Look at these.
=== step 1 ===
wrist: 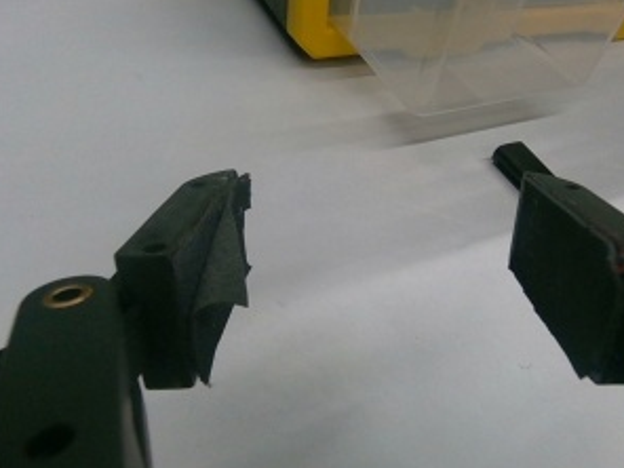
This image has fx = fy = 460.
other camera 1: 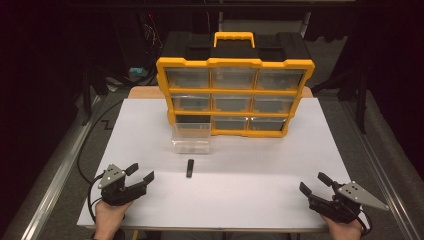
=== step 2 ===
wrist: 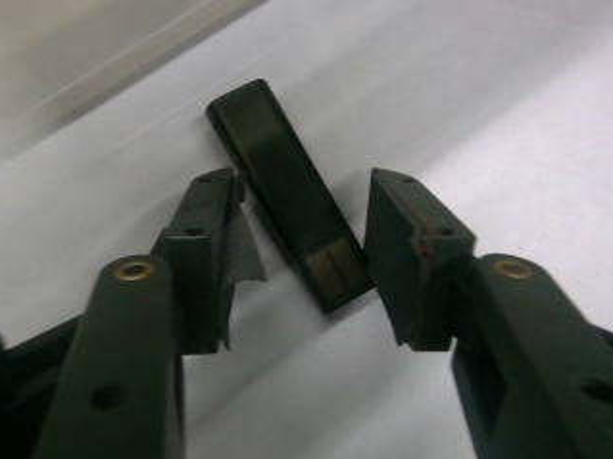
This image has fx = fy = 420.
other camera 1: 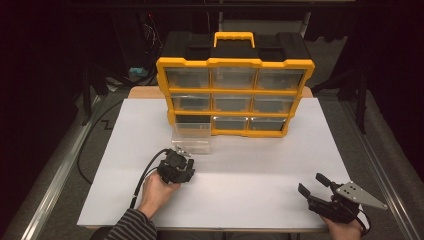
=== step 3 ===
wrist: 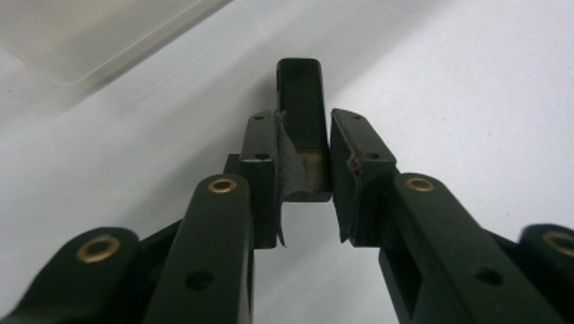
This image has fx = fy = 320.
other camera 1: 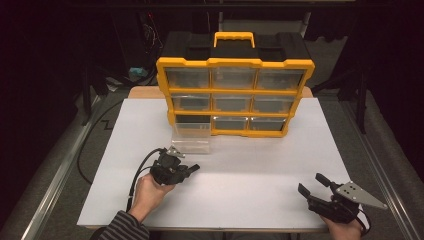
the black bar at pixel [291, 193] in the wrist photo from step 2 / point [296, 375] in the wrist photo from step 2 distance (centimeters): 4
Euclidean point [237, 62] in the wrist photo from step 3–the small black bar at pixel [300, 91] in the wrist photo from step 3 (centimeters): 4
